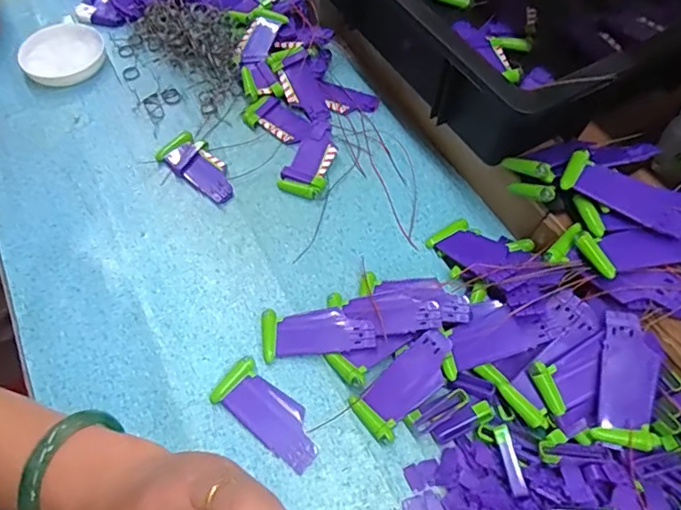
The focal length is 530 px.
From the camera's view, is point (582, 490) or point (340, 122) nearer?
point (582, 490)

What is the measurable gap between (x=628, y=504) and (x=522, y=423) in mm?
77

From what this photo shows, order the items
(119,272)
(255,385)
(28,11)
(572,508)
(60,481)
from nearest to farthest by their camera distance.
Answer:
(60,481), (572,508), (255,385), (119,272), (28,11)

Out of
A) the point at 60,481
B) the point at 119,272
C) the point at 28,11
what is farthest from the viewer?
the point at 28,11

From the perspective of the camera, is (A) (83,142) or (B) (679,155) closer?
(B) (679,155)

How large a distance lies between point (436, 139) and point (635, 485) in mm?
331

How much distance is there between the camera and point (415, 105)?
542mm

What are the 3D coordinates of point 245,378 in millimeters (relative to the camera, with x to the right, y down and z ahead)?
(-75, 96, 408)

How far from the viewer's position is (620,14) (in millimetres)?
561

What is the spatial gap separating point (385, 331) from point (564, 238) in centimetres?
15.6

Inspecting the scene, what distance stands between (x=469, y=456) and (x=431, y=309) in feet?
0.358

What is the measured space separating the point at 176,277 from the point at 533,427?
0.309m

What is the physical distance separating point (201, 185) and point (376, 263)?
18.5 centimetres

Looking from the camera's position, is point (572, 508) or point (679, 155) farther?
point (679, 155)

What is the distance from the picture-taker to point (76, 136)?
21.02 inches

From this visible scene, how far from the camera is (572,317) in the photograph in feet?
1.297

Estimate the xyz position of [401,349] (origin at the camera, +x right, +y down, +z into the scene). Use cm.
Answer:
(4.7, 7.3, 41.7)

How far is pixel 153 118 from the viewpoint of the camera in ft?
1.805

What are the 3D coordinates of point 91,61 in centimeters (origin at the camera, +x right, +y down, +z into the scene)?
(-28.8, -22.4, 58.7)

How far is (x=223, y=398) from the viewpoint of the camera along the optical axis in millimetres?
401

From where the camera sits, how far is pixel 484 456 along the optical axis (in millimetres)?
379

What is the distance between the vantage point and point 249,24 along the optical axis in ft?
1.929

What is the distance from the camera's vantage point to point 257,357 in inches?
16.56
